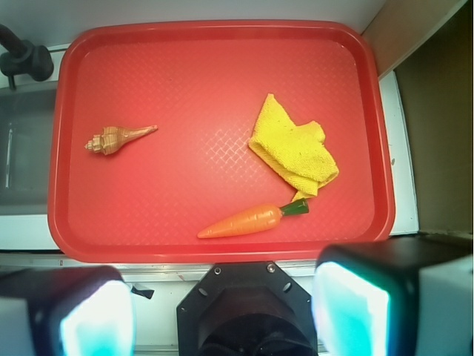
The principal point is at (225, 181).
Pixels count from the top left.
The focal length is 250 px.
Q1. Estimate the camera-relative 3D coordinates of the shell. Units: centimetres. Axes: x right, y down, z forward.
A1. (-12.7, -5.1, 27.8)

